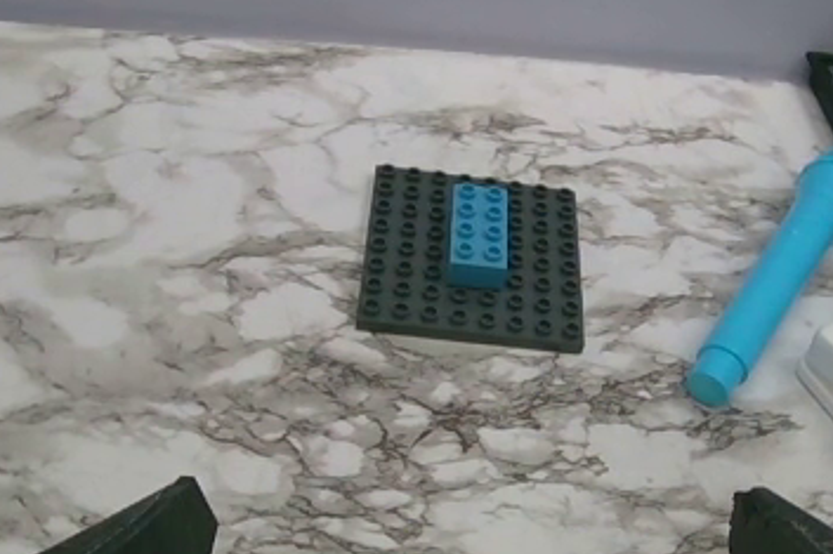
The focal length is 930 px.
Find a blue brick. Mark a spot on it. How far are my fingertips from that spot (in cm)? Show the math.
Where the fingertips would meet: pixel (464, 510), depth ~ 14.9 cm
Blue brick: pixel (480, 206), depth ~ 54.0 cm
Forward = object depth - fingertip depth = 54.0 - 14.9 = 39.1 cm
Right of the fingertips ~ -0.8 cm
Down from the fingertips ~ -12.8 cm
Straight-line distance = sqrt(forward**2 + right**2 + down**2) = sqrt(39.1**2 + (-0.8)**2 + (-12.8)**2) = 41.1 cm
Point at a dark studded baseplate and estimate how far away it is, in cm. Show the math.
Pixel: (532, 312)
Opposite edges: (367, 247), (578, 270)
Apparent size = sqrt((578 - 367)**2 + (270 - 247)**2) = 212 px
Physical size ~ 12.4 cm
Depth = focal length * physical size / apparent size = 930 * 12.4 / 212 = 54.4 cm
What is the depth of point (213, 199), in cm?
55.0
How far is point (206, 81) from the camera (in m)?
0.613
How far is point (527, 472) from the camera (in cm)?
47.6
